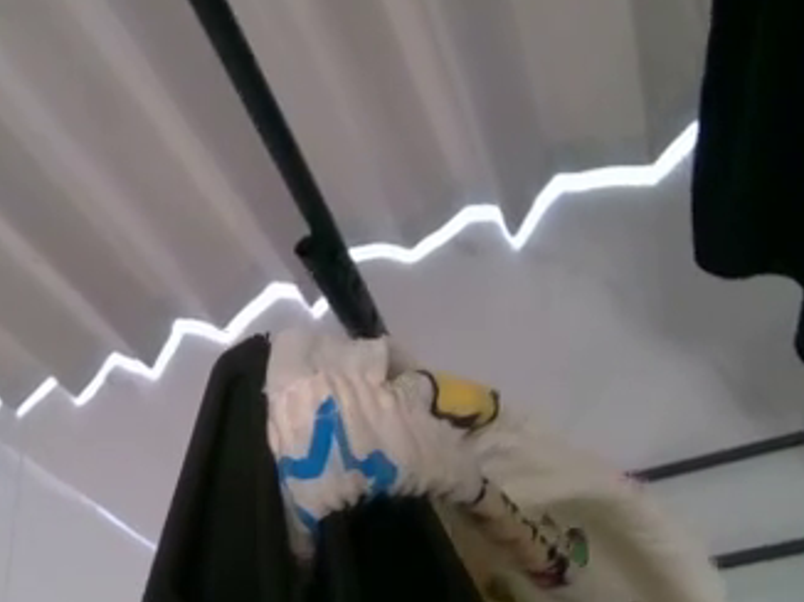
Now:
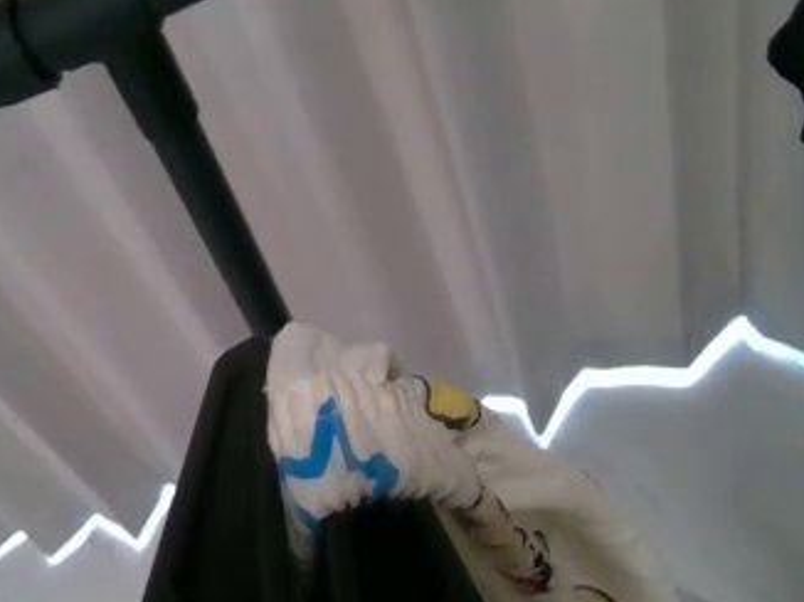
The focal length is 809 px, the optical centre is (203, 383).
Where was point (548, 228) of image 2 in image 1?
[511, 30]
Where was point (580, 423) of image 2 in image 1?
[554, 224]
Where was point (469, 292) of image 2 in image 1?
[441, 102]
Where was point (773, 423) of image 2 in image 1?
hidden
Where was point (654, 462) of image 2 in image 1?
[622, 255]
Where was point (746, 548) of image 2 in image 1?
[703, 321]
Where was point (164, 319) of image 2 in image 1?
[158, 149]
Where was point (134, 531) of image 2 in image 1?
[150, 363]
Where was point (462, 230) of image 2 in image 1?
[429, 37]
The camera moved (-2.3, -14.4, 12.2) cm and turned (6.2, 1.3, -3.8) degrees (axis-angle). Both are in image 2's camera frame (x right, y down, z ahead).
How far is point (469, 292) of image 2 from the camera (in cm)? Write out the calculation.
Match in image 1: (441, 102)
Lens distortion: small
With the camera's turn undone = (441, 102) rotated by (-6.2, -1.3, 3.8) degrees = (429, 213)
Shift in y = 213 − 292 = -79 px
Pixels from centre = 213 − 383 = -170 px
Depth = (focal length × move down − pixels from centre × move ahead) / shift = (809 × (-14.4) − (-170) × 12.2) / (-79) = (-11649.6 − (-2074)) / (-79) = -9575.6 / (-79) = 121.2 cm
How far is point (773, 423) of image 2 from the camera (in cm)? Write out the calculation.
Match in image 1: hidden, so can't triangulate
Estimated depth ≈ 119.8 cm
